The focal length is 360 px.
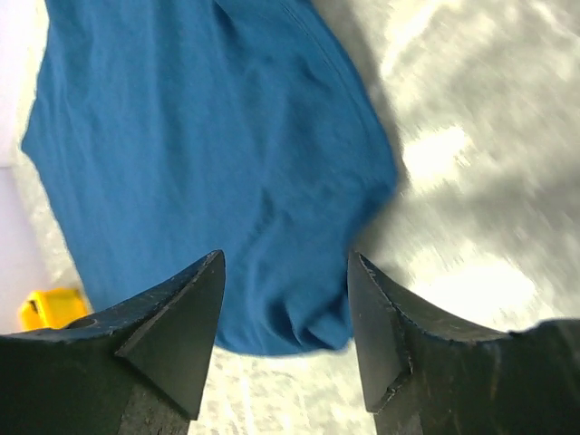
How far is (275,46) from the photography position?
0.211 m

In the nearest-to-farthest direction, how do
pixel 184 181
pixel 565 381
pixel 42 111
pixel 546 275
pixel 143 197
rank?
pixel 565 381 < pixel 546 275 < pixel 184 181 < pixel 143 197 < pixel 42 111

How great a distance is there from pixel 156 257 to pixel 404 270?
0.950ft

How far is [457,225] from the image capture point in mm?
170

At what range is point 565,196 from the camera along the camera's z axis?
139mm

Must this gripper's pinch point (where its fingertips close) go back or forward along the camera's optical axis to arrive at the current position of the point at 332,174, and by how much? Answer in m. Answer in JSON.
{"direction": "forward", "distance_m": 0.058}

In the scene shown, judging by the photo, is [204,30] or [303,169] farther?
[204,30]

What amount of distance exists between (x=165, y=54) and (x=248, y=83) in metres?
0.106

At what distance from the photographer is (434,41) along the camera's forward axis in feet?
0.522

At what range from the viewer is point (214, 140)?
0.276m

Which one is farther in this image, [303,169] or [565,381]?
[303,169]

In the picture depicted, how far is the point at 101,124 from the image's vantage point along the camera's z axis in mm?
419

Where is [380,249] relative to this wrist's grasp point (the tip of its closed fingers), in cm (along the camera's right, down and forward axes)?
(5.2, 0.1, 5.1)

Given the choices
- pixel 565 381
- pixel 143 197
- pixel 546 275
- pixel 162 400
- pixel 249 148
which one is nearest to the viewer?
pixel 565 381

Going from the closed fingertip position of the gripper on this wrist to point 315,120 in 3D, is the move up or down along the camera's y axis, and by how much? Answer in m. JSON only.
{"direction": "up", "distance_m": 0.073}

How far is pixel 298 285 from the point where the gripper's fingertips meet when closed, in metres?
0.082

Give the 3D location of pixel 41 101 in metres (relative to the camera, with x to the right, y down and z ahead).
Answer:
(-0.394, -0.175, 0.543)

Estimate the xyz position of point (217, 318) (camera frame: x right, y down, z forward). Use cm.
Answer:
(-3.1, 4.0, 13.9)

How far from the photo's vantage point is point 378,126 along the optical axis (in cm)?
18.4

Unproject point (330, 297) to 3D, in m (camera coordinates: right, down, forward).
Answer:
(0.020, 0.049, 0.212)

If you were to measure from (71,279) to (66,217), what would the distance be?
0.451 feet

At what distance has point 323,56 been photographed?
190 millimetres

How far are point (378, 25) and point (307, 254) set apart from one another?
13.5 centimetres

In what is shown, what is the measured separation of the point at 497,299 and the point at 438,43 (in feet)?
0.393

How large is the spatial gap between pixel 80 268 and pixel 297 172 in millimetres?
535

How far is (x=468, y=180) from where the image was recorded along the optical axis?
16.2cm

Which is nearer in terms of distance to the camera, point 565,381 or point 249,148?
point 565,381
